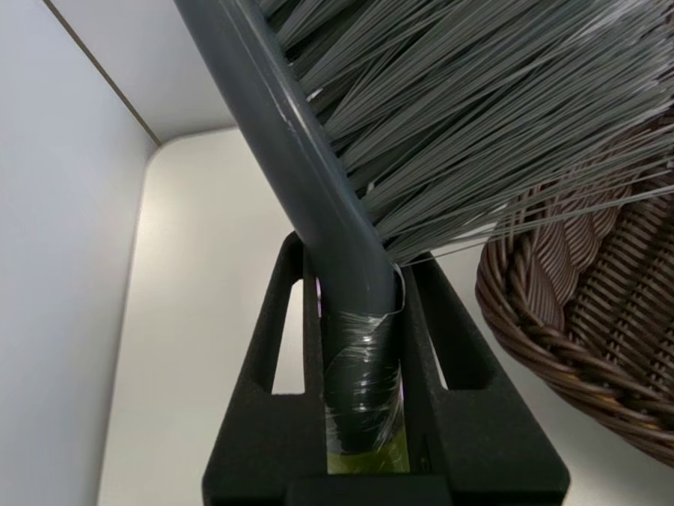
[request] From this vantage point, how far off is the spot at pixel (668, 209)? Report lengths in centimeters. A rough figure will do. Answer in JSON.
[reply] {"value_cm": 29}
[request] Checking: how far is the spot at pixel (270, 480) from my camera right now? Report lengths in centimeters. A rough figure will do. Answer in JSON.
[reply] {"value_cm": 6}
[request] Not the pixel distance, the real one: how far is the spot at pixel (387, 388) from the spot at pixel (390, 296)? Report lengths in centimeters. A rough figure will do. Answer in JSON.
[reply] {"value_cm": 2}
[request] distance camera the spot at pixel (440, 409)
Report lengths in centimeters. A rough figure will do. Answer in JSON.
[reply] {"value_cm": 7}
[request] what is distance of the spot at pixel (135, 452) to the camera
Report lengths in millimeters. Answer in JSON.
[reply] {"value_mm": 276}
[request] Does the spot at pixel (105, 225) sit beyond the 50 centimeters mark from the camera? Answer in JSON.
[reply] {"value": false}
